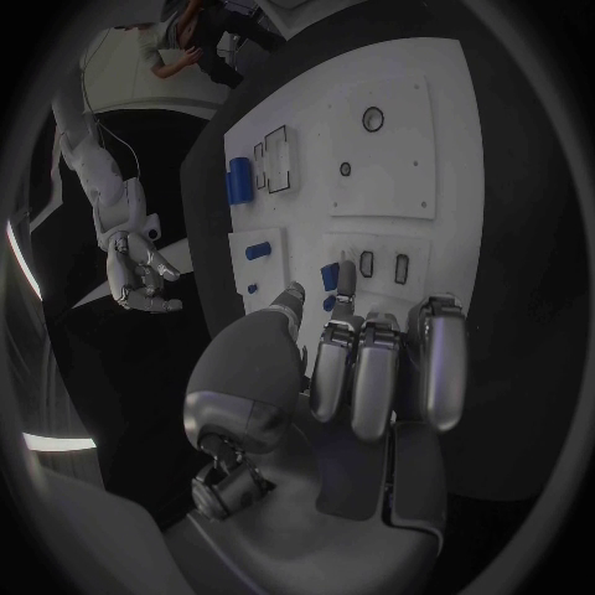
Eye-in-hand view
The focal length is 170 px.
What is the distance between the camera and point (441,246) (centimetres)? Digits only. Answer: 12.1
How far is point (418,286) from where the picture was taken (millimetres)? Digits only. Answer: 140
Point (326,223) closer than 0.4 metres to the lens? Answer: Yes.
